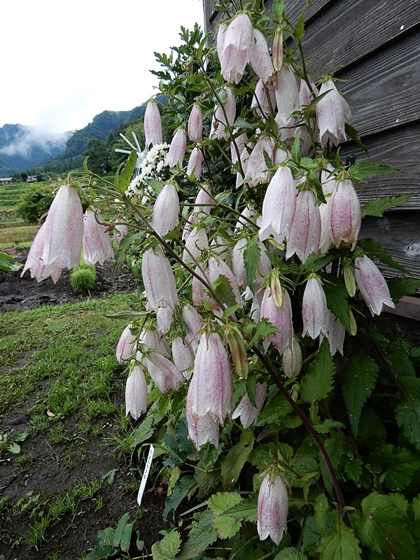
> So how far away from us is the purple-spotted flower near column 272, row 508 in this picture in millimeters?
373
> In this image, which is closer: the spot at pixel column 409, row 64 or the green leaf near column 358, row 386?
green leaf near column 358, row 386
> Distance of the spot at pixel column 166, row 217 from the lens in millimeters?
400
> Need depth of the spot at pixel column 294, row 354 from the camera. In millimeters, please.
421
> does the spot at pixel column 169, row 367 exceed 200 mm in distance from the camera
yep
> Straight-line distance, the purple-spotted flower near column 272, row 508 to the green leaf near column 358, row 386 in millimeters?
132
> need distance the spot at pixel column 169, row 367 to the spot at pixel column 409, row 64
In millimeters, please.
508
